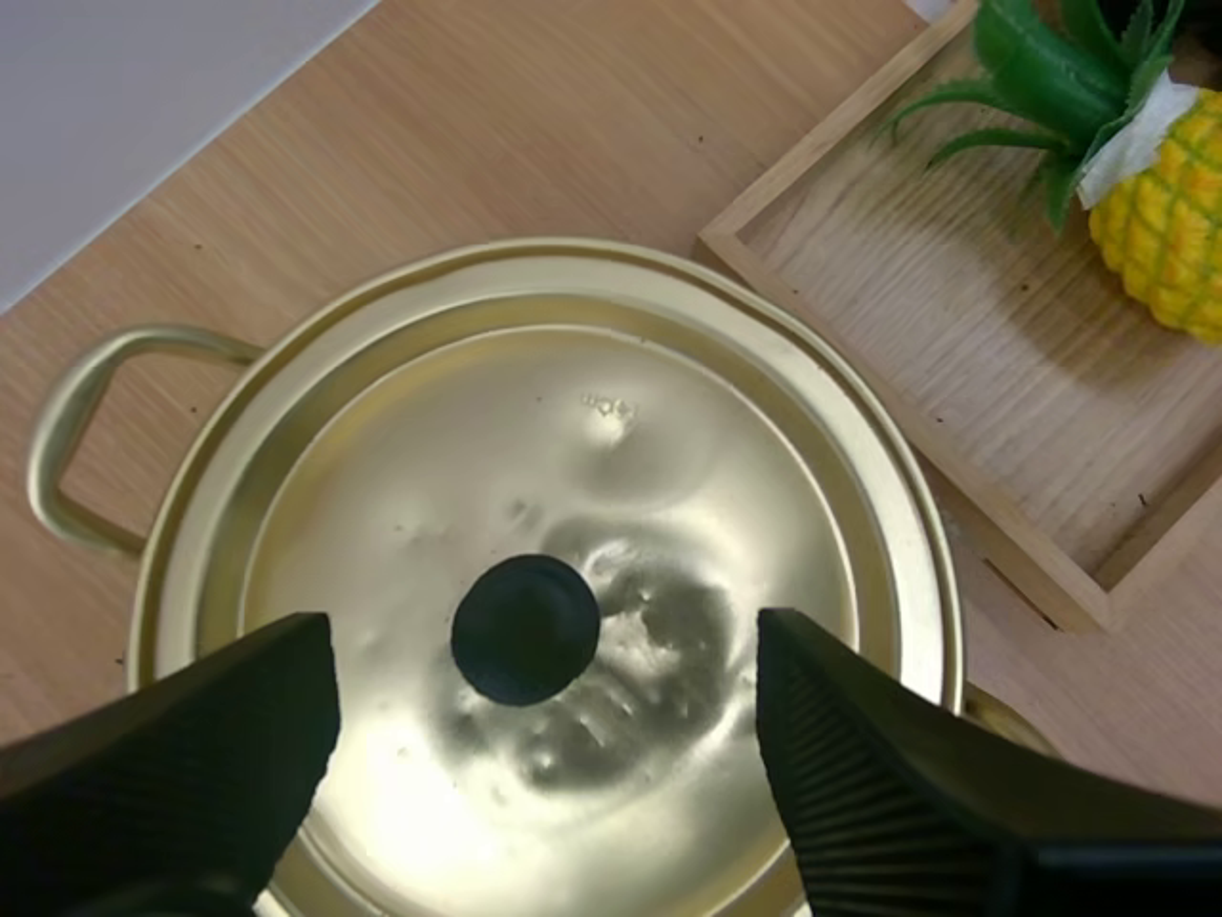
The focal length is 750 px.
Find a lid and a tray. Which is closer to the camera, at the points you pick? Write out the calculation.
Lid: pixel (592, 405), depth ≈ 16.2 cm
Tray: pixel (1062, 419), depth ≈ 22.4 cm
Compare the depths: 16.2 < 22.4
Closer: lid
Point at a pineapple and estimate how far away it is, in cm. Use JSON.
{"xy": [1083, 85], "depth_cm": 19.0}
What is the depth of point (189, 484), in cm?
15.6
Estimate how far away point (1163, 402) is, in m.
0.225
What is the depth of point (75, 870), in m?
0.064
